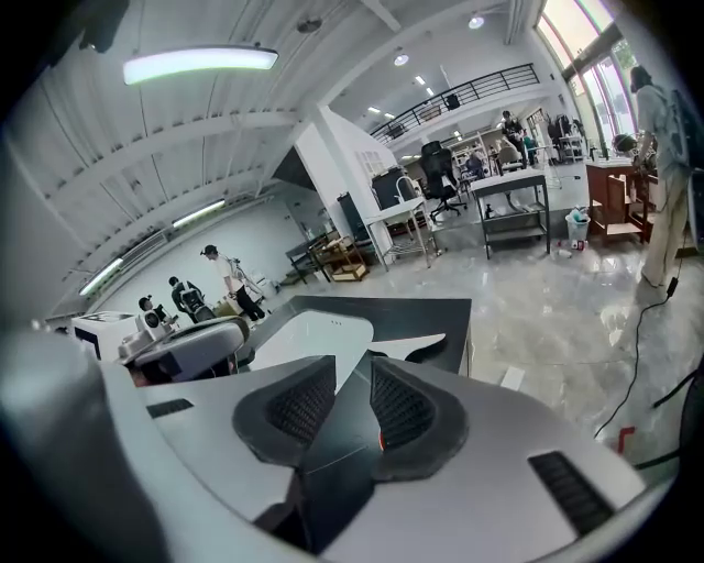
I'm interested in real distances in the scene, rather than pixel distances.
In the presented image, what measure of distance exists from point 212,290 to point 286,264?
2.193 metres

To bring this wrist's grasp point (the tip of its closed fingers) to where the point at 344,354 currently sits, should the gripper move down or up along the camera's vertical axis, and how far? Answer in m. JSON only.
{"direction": "down", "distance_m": 0.126}

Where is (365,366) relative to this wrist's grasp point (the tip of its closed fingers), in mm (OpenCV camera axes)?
(30, 119, 190)

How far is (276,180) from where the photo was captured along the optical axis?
151.95 inches

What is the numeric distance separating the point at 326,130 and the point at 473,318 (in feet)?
9.186

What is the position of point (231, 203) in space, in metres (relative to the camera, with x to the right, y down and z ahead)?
(-3.287, -1.964, 3.696)

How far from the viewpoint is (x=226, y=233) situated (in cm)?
376.6

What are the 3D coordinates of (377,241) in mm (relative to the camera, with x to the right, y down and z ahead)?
(346, -512, 2356)

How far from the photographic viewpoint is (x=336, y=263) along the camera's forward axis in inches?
127.26

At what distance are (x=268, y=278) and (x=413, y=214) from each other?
426.8 cm

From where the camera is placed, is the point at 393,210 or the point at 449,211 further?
the point at 449,211

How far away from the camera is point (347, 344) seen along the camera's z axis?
1.281 ft

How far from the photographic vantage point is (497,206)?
1307 millimetres

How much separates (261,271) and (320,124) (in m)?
3.897

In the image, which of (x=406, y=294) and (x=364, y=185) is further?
(x=364, y=185)

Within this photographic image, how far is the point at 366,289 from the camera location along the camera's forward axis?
224.8 cm

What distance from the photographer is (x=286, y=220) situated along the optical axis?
479.0 cm

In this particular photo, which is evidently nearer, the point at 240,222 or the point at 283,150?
the point at 283,150

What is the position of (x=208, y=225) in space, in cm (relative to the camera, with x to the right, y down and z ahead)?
(-365.3, -128.2, 332.2)

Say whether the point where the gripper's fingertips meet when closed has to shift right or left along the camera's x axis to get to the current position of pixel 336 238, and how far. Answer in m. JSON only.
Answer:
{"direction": "left", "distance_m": 0.343}

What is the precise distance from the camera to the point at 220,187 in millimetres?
2682

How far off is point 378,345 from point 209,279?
491.7 centimetres

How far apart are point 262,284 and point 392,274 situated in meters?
3.635

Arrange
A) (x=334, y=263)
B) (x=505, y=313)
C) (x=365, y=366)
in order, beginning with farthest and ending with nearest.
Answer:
(x=334, y=263), (x=505, y=313), (x=365, y=366)

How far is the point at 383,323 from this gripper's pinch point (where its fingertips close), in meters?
0.295

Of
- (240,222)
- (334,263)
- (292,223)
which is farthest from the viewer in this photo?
(292,223)

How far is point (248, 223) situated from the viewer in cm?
411.9
